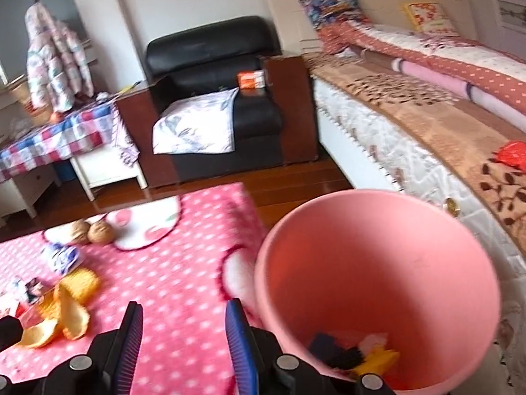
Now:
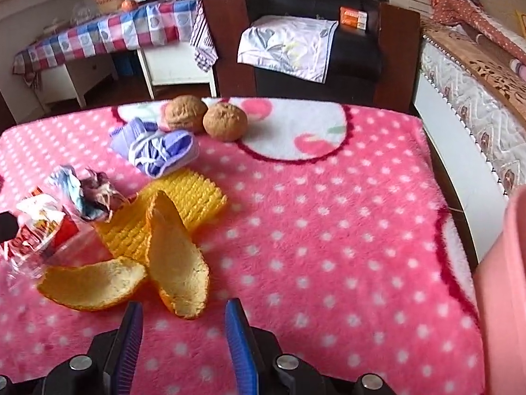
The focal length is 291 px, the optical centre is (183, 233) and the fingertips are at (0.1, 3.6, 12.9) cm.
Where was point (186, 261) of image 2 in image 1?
[79, 315]
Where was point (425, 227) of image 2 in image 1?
[214, 264]
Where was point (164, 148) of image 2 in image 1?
[66, 258]
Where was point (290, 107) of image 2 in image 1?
[143, 209]
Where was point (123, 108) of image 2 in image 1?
[48, 231]
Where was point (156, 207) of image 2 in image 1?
[60, 291]
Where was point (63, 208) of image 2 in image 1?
[17, 300]
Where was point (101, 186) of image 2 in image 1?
[36, 284]
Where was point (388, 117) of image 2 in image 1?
[212, 193]
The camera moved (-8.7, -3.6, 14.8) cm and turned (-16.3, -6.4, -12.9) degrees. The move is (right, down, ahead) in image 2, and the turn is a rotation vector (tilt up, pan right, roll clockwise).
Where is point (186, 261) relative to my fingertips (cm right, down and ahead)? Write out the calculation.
Same point in image 1: (79, 315)
Lens distortion: too large to triangulate
Depth: about 15.7 cm
Right of the camera = (x - centre x) * depth / focal length = (186 - 183) * 15.7 / 291 = 0.2 cm
Down from the camera = (y - centre y) * depth / focal length = (261 - 233) * 15.7 / 291 = 1.5 cm
Offset = (right, down, depth) - fingertips = (0.2, 1.5, 15.7) - (0.1, 3.6, 12.9) = (0.1, -2.1, 2.8) cm
Between the fingers? no
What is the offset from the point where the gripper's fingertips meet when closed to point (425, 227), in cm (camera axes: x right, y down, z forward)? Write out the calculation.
Same point in image 1: (214, 264)
Lens distortion: too large to triangulate
Depth: about 13.6 cm
Right of the camera: about 15.3 cm
Down from the camera: about -0.4 cm
Offset = (right, down, depth) - fingertips = (15.3, -0.4, 13.6) - (0.1, 3.6, 12.9) = (15.2, -4.0, 0.7) cm
Between the fingers? no
